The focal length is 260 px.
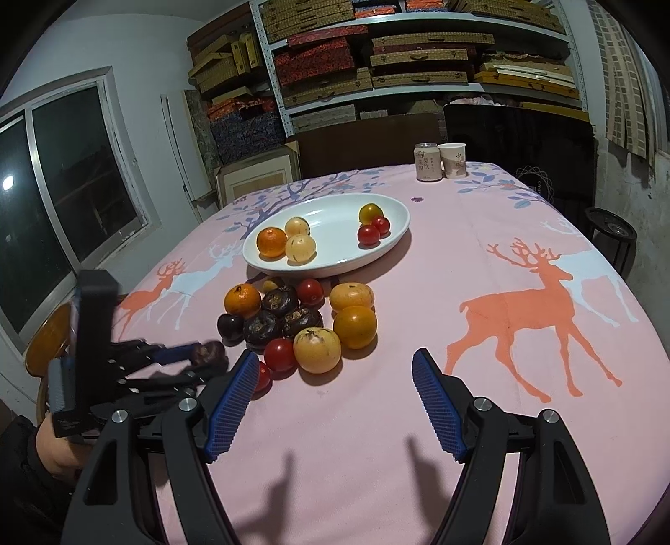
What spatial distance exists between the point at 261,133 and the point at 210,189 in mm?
544

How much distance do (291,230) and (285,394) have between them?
273 mm

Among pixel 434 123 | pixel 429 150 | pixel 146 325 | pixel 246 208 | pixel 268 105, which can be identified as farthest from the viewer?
pixel 268 105

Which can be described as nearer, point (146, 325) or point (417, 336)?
point (417, 336)

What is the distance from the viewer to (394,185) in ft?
1.91

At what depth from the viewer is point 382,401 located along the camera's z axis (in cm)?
18.0

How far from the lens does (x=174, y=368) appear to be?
23.7 cm

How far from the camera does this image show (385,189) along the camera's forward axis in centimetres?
56.6

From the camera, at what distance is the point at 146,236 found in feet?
3.89

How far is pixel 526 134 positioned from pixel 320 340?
59.14 inches

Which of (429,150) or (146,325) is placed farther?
(429,150)

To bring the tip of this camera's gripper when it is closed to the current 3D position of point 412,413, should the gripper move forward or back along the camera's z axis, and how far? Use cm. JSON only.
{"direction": "forward", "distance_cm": 3.7}

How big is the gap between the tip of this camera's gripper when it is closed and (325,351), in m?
0.07

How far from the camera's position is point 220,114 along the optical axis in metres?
1.41

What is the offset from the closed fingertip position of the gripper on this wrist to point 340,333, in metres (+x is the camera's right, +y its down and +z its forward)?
(0.002, 0.003, 0.085)

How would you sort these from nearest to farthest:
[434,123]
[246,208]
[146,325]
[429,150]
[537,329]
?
[537,329], [146,325], [429,150], [246,208], [434,123]

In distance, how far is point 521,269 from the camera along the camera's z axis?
251mm

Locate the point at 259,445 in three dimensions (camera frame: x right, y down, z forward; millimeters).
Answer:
(-60, 123, 166)

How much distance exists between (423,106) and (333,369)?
1.53m

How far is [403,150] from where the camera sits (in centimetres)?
126.0

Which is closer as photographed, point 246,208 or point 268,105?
point 246,208

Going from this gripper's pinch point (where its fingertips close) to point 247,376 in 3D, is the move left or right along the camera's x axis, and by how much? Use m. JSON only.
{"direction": "left", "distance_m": 0.039}

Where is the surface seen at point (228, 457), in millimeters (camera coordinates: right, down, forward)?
(-86, 135, 157)

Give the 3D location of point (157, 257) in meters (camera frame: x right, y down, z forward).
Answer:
(-1.074, -0.169, 1.268)

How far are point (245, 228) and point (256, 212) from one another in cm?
9.1

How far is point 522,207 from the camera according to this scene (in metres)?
0.36

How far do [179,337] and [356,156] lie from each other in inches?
53.75
